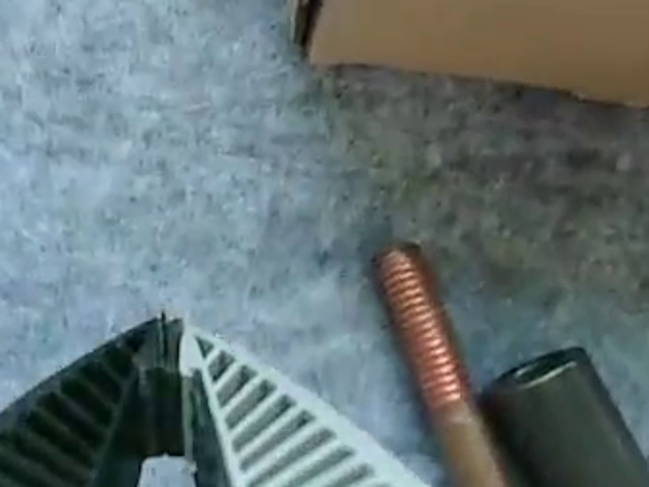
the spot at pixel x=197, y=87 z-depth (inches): 5.7
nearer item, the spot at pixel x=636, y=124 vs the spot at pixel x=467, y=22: spot at pixel x=467, y=22
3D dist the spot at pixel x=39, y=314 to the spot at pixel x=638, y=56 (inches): 3.8
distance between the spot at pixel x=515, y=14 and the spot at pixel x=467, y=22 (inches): 0.3
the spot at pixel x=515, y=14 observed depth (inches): 4.7
